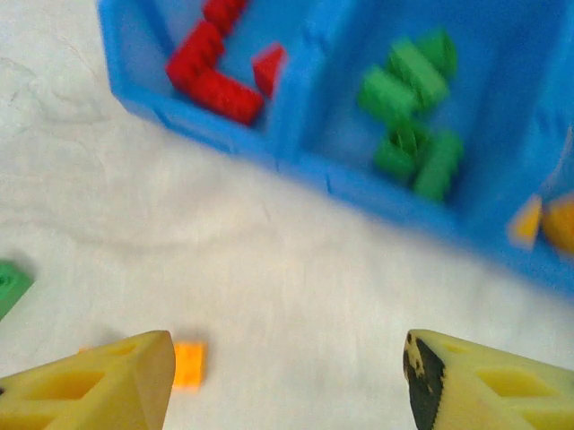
Taking the top-left corner as the origin, which would have the maximum y pixel coordinate, the orange square brick at pixel <190, 354> or the red lego at pixel <218, 93>?
[A] the orange square brick
[B] the red lego
A

If a plan requires the green brick at pixel <407, 64> to be right of the gripper in the camera view, is that requirement met?
[A] yes
[B] no
A

To narrow the gap between the green brick at pixel <407, 64> and the orange square brick at pixel <190, 354> by nudging only the orange square brick at pixel <190, 354>, which side of the orange square brick at pixel <190, 354> do you touch, right or left, in the camera's view?
[A] right
[B] left
B

If the hand sits mid-frame, which side of it, right or left, has less room to spare because of the green lego at pixel <386, 98>?
[A] left
[B] right
B

If you slide a card upward over the picture from the bottom, which of the green lego at pixel <386, 98> or the orange square brick at pixel <190, 354> disappears sooner?
[A] the green lego
[B] the orange square brick
B

Which side edge of the frame is the green lego at pixel <386, 98> closest to: right or left?
[A] left
[B] right
B

